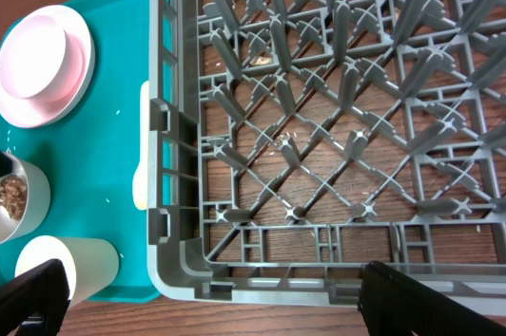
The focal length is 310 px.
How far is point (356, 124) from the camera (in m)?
0.30
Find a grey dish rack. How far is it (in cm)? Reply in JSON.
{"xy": [423, 31], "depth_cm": 29.4}
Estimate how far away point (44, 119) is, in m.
0.43
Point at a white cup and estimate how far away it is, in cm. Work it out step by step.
Pixel: (87, 255)
Opposite edges: (31, 242), (108, 284)
Span in the image = √((108 - 31)² + (284 - 242)²) = 88 px
Actual span ≈ 9.4 cm
Depth = focal length · actual span / span in the image = 310 · 9.4 / 88 = 33.1 cm
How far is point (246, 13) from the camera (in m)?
0.35
